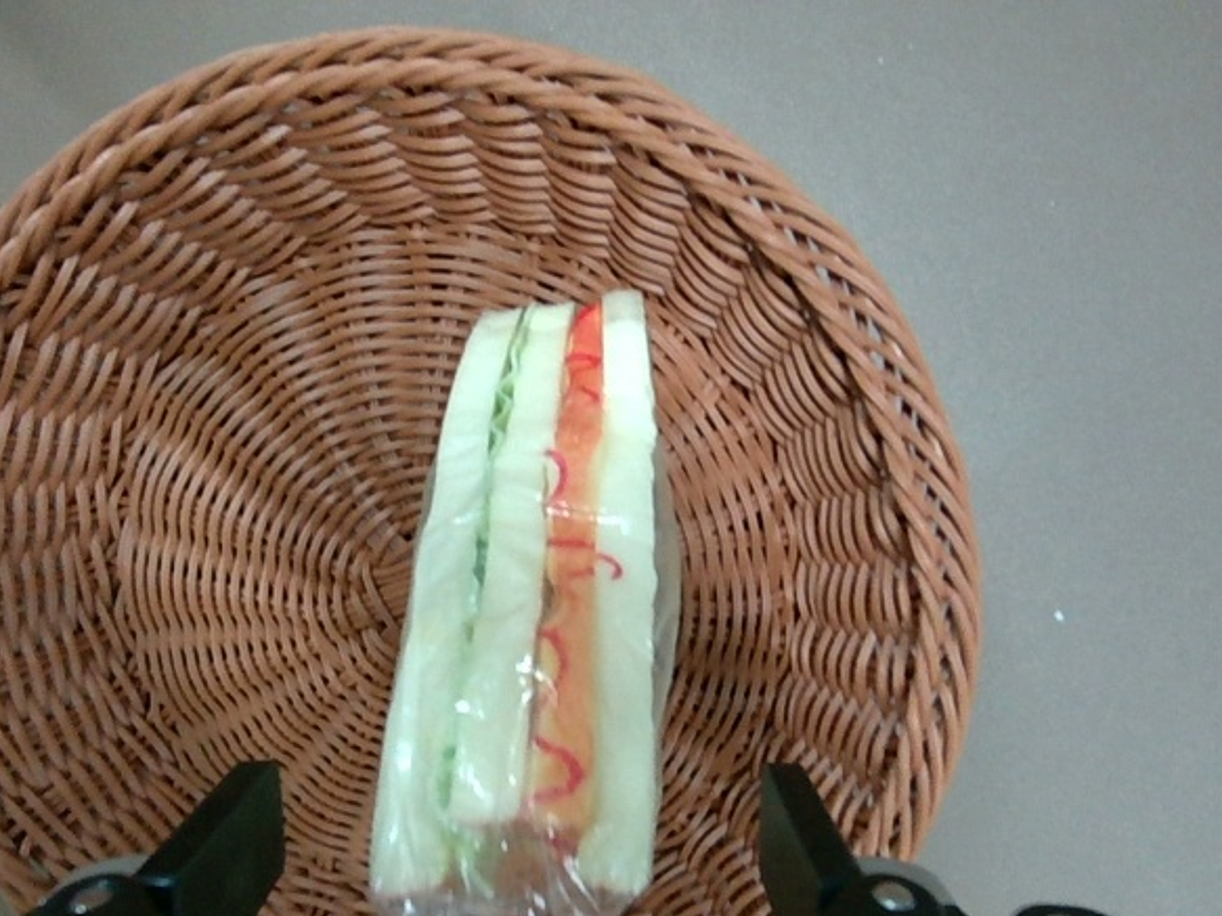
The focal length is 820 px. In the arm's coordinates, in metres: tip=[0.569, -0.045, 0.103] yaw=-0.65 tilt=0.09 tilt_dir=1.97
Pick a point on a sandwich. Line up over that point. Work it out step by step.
Sandwich: pixel (541, 631)
Where the gripper would land: (528, 774)
Error right in the picture ≈ 0.004 m
Error up in the picture ≈ 0.032 m
Picture right, in the arm's axes = (cos(yaw), sin(yaw)) = (cos(-0.65), sin(-0.65)) = (0.796, -0.605)
Picture up, in the arm's axes = (-sin(yaw), cos(yaw)) = (0.605, 0.796)
Move = error right × picture right + error up × picture up = 0.004 × (0.796, -0.605) + 0.032 × (0.605, 0.796) = (0.023, 0.023) m
New position = tip + move = (0.569, -0.045) + (0.023, 0.023) = (0.592, -0.022) m
Length of the move = √(0.023² + 0.023²) = 0.033 m
Lined up before moving (within 0.02 m)? 0.033 ≥ 0.02, so no
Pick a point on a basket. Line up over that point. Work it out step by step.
Basket: pixel (166, 418)
Where the gripper would land: (528, 774)
Error right in the picture ≈ -0.127 m
Error up in the picture ≈ 0.073 m
Picture right, in the arm's axes = (cos(yaw), sin(yaw)) = (cos(-0.65), sin(-0.65)) = (0.796, -0.605)
Picture up, in the arm's axes = (-sin(yaw), cos(yaw)) = (0.605, 0.796)
Move = error right × picture right + error up × picture up = -0.127 × (0.796, -0.605) + 0.073 × (0.605, 0.796) = (-0.057, 0.135) m
New position = tip + move = (0.569, -0.045) + (-0.057, 0.135) = (0.512, 0.090) m
Length of the move = √((-0.057)² + 0.135²) = 0.147 m
Lined up before moving (within 0.02 m)? 0.147 ≥ 0.02, so no
